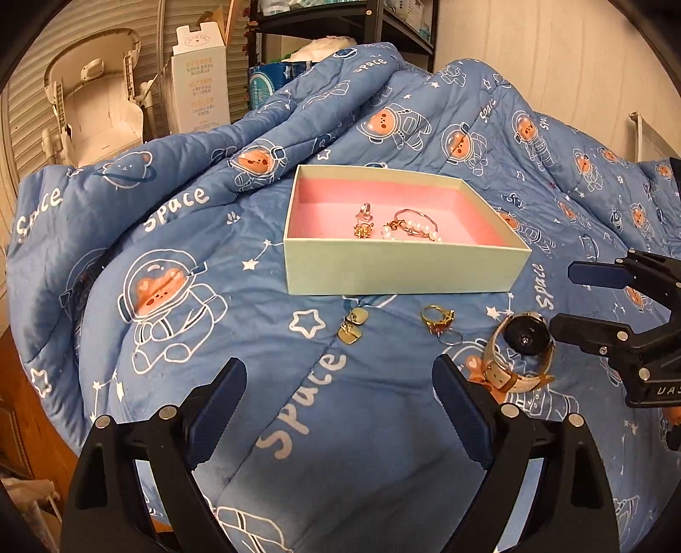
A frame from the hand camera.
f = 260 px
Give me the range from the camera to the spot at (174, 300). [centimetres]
15.9 cm
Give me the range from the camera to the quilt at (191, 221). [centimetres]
21.2 cm
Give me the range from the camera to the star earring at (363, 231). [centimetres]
24.9 cm
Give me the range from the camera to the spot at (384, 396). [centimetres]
13.6 cm
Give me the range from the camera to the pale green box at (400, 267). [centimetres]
17.7 cm
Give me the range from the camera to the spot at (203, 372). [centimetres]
12.9 cm
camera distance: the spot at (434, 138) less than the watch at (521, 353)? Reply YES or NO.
NO
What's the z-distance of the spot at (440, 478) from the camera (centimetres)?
9.8 cm
